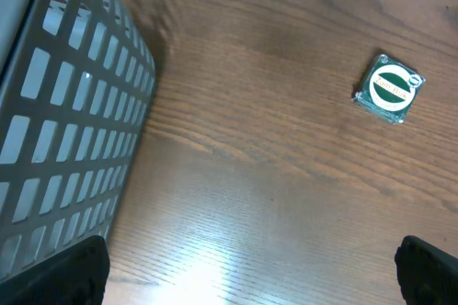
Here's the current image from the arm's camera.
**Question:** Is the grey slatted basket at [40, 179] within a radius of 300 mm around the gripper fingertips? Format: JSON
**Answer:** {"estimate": true}

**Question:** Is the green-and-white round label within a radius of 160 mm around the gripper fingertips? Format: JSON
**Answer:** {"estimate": false}

